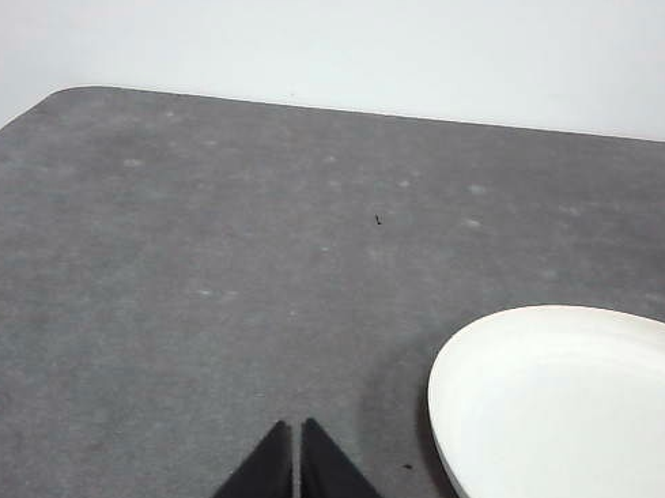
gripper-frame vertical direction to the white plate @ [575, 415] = down
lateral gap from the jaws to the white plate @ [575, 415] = 14.0 centimeters right
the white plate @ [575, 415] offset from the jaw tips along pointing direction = 16.7 centimeters
